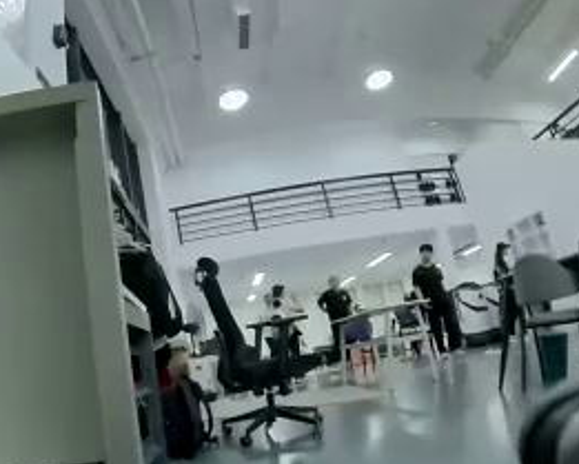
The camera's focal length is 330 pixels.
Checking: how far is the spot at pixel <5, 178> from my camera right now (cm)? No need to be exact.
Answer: It's roughly 11 centimeters from the lens.
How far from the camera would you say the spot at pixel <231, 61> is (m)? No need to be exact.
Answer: Roughly 5.42 meters.
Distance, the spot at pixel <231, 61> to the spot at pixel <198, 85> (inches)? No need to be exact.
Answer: ~27 inches
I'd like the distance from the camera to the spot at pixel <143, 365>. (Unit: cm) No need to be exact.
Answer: It's about 116 centimeters away.
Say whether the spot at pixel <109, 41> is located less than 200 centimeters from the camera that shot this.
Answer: No
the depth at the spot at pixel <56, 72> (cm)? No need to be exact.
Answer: Depth: 179 centimeters.
